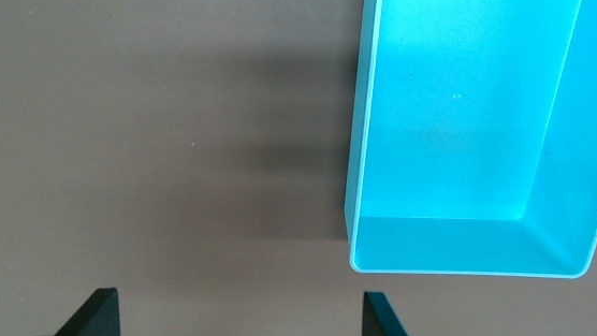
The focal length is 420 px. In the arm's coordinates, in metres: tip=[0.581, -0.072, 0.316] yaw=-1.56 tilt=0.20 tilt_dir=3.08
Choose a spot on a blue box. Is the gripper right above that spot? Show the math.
Blue box: at (480, 164)
Where the gripper would land: (263, 116)
Offset right in the image ≈ 0.253 m
Offset up in the image ≈ -0.058 m
Image right, in the arm's axes = (cos(yaw), sin(yaw)) = (cos(-1.56), sin(-1.56)) = (0.011, -1.000)
Image up, in the arm's axes = (-sin(yaw), cos(yaw)) = (1.000, 0.011)
Move = offset right × image right + offset up × image up = 0.253 × (0.011, -1.000) + (-0.058) × (1.000, 0.011) = (-0.055, -0.254) m
New position = tip + move = (0.581, -0.072) + (-0.055, -0.254) = (0.526, -0.326) m
Length of the move = √((-0.055)² + (-0.254)²) = 0.260 m
Lined up (within 0.02 m)? 0.260 ≥ 0.02, so no
